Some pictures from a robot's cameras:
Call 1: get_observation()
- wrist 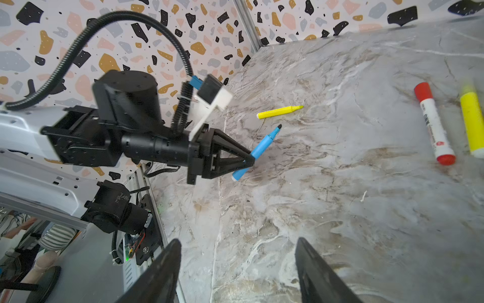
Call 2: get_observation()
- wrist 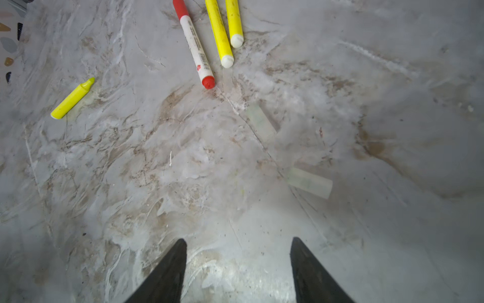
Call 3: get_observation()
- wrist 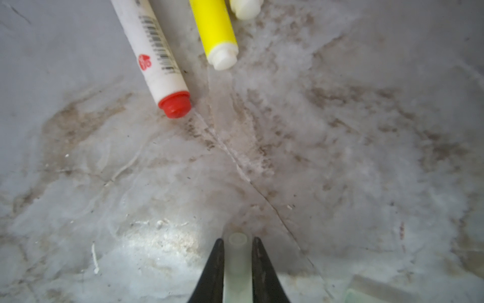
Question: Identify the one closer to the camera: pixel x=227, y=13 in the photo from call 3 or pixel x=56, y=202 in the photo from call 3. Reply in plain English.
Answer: It's pixel x=227, y=13 in the photo from call 3.

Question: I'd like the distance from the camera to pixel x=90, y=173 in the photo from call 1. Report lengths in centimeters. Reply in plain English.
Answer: About 62.7 centimeters from the camera.

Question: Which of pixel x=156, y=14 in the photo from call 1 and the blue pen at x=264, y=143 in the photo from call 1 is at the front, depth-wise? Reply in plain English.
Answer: The blue pen at x=264, y=143 in the photo from call 1 is closer to the camera.

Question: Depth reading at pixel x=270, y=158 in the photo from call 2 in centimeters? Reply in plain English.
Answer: The depth is 17.1 centimeters.

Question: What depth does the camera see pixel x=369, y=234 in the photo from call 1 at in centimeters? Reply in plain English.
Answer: It's roughly 21.9 centimeters from the lens.

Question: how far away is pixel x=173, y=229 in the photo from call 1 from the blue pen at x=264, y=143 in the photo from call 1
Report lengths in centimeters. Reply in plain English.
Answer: Just about 29.8 centimeters.

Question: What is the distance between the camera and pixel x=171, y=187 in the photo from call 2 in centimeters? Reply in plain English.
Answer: Its depth is about 21.2 centimeters.

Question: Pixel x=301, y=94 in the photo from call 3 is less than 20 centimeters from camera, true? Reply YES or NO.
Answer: YES

